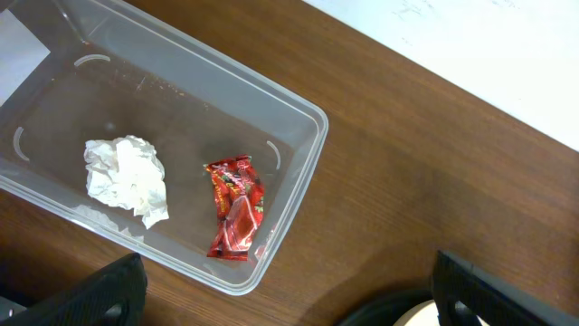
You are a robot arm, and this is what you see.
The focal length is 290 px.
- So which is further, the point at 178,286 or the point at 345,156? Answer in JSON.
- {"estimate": "point at 345,156"}
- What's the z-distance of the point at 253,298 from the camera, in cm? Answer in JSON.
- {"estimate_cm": 32.4}
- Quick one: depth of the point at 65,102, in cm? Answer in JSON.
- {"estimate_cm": 33.2}
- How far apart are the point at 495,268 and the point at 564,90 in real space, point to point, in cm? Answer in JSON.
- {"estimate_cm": 25.9}
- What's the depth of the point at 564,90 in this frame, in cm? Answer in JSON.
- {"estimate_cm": 39.3}
